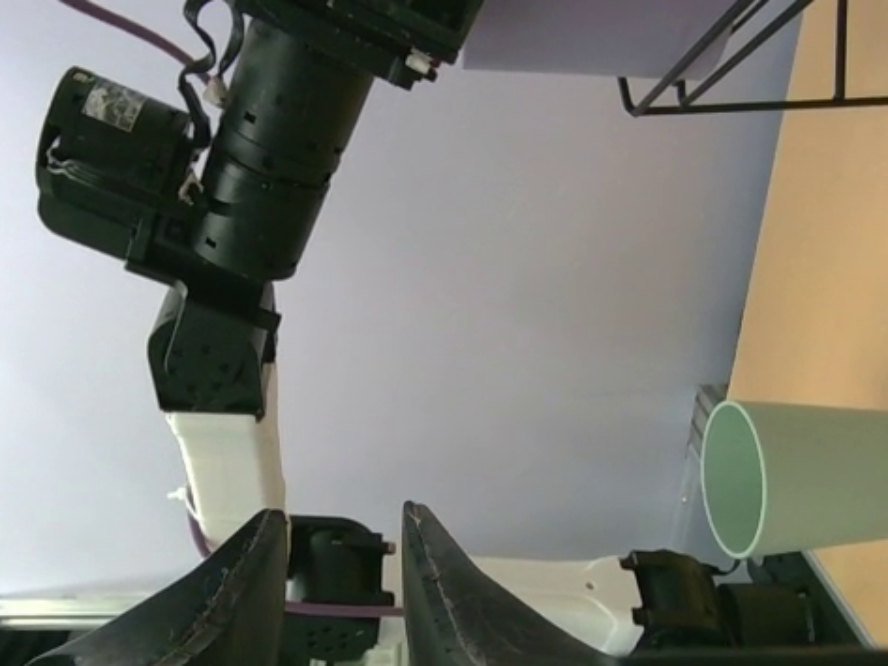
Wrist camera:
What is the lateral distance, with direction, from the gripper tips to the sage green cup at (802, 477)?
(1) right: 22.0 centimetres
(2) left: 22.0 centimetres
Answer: 1
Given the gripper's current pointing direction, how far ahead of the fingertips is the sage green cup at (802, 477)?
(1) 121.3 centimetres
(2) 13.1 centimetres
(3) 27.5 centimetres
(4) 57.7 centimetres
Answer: 2
